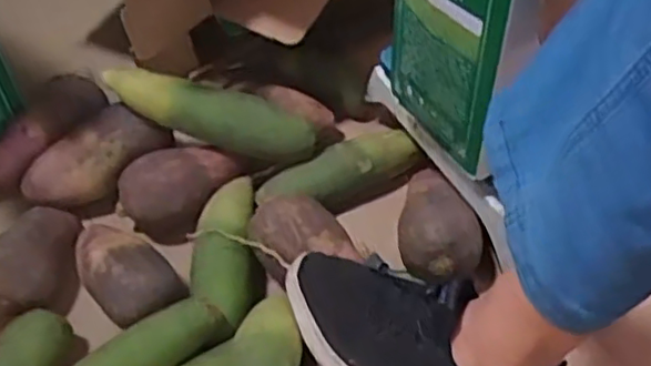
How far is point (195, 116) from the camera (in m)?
0.707
